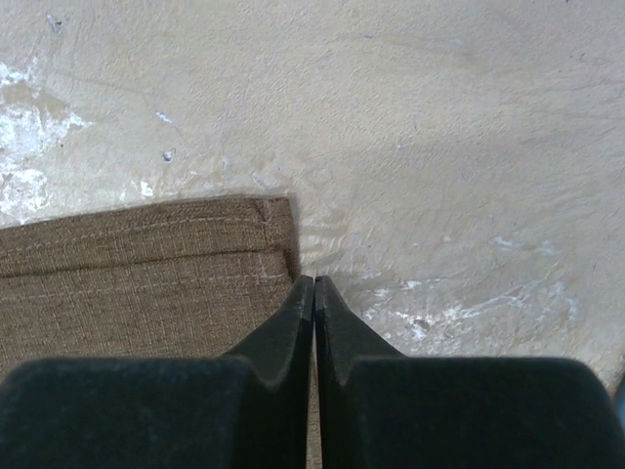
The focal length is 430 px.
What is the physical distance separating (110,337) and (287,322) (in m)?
0.095

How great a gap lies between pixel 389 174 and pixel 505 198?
46 millimetres

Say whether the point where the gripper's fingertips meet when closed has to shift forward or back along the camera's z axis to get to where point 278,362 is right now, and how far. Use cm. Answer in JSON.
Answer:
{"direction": "back", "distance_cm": 7.4}

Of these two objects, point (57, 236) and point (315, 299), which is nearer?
point (315, 299)

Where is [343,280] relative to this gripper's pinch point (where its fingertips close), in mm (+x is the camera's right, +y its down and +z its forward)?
(11, 0, 12)

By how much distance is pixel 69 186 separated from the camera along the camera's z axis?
0.489 feet

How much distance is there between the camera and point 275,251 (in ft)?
0.514

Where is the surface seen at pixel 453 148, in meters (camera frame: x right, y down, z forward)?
(0.051, -0.031, 0.153)

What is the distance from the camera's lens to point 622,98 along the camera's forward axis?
0.498ft

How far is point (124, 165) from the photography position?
0.148 m

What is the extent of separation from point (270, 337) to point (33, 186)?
0.113 m

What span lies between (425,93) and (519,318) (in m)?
0.096

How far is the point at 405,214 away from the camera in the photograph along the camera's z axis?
157 millimetres

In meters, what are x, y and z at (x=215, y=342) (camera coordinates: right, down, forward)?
(-0.037, 0.042, 0.163)

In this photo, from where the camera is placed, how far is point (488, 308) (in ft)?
0.547

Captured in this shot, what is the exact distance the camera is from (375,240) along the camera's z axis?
15.9cm

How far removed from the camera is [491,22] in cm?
14.4

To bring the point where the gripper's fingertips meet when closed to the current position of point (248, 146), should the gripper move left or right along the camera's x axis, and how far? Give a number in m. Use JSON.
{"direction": "left", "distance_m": 0.023}

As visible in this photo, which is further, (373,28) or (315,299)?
(373,28)

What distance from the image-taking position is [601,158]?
15.6 centimetres

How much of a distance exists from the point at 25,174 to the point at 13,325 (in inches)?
2.22

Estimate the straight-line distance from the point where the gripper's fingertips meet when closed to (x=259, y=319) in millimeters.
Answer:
29

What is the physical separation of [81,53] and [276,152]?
7.1cm

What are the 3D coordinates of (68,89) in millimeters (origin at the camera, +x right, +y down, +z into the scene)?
(-81, -48, 142)
